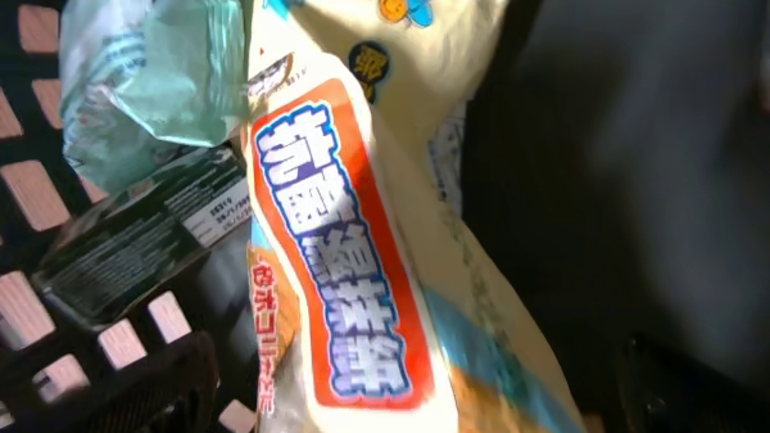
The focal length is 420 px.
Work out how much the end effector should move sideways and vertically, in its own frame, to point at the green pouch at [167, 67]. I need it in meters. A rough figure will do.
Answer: 0.06m left, 0.06m up
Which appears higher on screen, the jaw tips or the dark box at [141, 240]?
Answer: The dark box at [141, 240]
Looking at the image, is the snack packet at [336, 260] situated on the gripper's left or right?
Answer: Left
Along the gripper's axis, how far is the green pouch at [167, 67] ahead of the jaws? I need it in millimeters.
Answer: 36mm
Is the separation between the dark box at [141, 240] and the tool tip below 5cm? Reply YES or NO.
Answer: NO
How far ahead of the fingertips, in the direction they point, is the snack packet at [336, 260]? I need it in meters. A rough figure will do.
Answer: 0.02m
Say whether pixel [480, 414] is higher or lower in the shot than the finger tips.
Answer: Lower
